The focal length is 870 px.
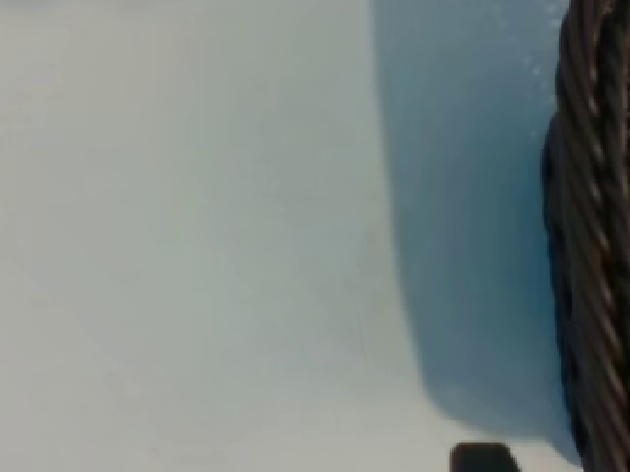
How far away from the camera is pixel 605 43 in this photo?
0.809 ft

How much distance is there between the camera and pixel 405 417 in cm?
34.5

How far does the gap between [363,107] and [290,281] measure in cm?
7.3

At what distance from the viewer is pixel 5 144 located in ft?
1.036

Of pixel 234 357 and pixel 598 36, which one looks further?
pixel 234 357

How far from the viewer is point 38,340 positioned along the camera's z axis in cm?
31.9

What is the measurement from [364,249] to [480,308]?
0.054 m

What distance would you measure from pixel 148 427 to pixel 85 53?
13.7 centimetres

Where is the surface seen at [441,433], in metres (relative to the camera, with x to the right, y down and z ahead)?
(0.050, 0.078, 0.348)

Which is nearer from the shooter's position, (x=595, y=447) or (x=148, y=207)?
(x=595, y=447)

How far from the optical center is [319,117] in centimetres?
33.6

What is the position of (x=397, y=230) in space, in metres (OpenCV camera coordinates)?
(0.032, -0.002, 0.343)

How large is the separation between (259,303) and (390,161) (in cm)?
7.5

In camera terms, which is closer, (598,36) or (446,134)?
(598,36)

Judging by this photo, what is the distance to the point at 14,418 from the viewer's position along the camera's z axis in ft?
1.042

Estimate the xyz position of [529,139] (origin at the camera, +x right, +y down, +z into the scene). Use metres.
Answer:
(0.088, -0.040, 0.353)

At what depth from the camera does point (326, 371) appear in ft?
1.111

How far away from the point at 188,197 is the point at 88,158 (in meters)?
0.038

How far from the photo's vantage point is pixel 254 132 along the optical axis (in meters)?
0.332

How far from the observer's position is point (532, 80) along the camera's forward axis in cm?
35.3
